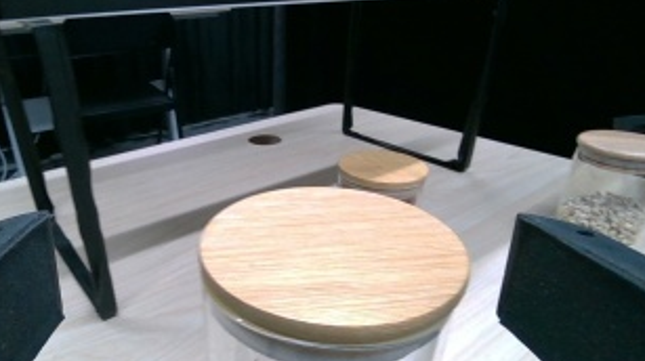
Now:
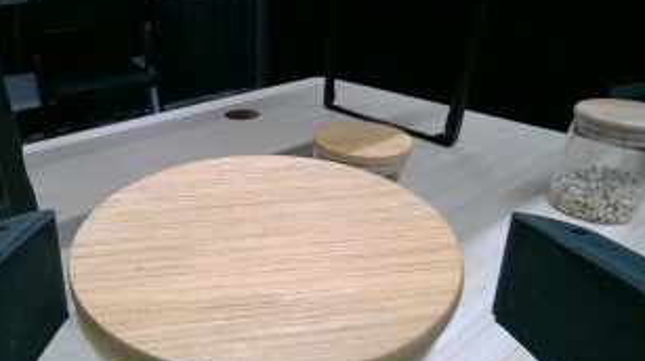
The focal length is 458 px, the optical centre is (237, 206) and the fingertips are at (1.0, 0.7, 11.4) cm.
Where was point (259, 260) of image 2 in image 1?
[330, 260]
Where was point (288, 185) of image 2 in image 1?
[343, 210]
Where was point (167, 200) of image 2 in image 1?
[257, 220]
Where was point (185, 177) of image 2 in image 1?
[265, 203]
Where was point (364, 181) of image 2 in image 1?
[397, 207]
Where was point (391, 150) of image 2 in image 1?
[410, 176]
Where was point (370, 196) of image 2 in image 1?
[403, 218]
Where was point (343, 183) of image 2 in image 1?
[382, 209]
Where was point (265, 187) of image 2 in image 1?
[326, 211]
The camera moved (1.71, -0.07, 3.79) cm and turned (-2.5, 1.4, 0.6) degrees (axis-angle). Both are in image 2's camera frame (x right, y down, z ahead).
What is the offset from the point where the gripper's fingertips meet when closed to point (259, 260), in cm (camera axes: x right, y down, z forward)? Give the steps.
Same point in image 1: (330, 260)
Lens distortion: small
Corrected for the turn = (330, 260) rotated by (2.5, -1.4, -0.6) degrees = (318, 239)
Shift in x = 318 - 259 = 59 px
Pixels from centre = 318 - 237 = 81 px
Depth = (focal length * move right - pixels from centre * move ahead) / shift = (458 * 1.71 - 81 * 3.79) / 59 = (783.18 - 306.99) / 59 = 476.19 / 59 = 8.1 cm
Right of the camera = (x - centre x) * depth / focal length = (259 - 237) * 8.1 / 458 = 0.4 cm
Down from the camera = (y - centre y) * depth / focal length = (260 - 206) * 8.1 / 458 = 1.0 cm
Offset = (right, down, depth) - fingertips = (0.4, 1.0, 8.1) - (1.0, 0.7, 11.4) = (-0.6, 0.3, -3.3) cm
Would closing now pinch that exact spot? maybe
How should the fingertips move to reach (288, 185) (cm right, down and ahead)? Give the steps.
Same point in image 1: (343, 210)
Lens distortion: small
Corrected for the turn = (343, 210) rotated by (2.5, -1.4, -0.6) degrees = (331, 189)
Shift in x = 331 - 288 = 43 px
Pixels from centre = 331 - 237 = 94 px
Depth = (focal length * move right - pixels from centre * move ahead) / shift = (458 * 1.71 - 94 * 3.79) / 43 = (783.18 - 356.26) / 43 = 426.92 / 43 = 9.9 cm
Right of the camera = (x - centre x) * depth / focal length = (288 - 237) * 9.9 / 458 = 1.1 cm
Down from the camera = (y - centre y) * depth / focal length = (185 - 206) * 9.9 / 458 = -0.5 cm
Offset = (right, down, depth) - fingertips = (1.1, -0.5, 9.9) - (1.0, 0.7, 11.4) = (0.1, -1.2, -1.5) cm
Would closing now pinch that exact spot? maybe
